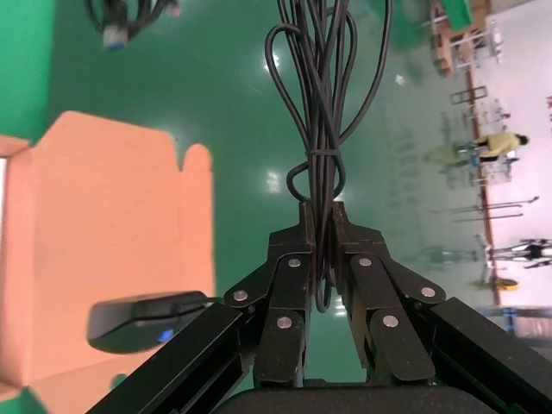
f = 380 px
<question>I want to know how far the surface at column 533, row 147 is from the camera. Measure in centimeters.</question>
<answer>approximately 428cm</answer>
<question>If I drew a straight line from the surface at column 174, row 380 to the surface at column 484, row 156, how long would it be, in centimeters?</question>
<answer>approximately 528cm</answer>
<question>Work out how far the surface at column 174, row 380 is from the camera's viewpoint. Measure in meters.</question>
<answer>approximately 0.08m</answer>
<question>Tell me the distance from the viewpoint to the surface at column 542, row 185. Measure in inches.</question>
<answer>approximately 166in</answer>
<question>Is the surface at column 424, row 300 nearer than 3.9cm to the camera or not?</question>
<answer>no</answer>
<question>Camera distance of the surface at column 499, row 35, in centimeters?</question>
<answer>approximately 451cm</answer>
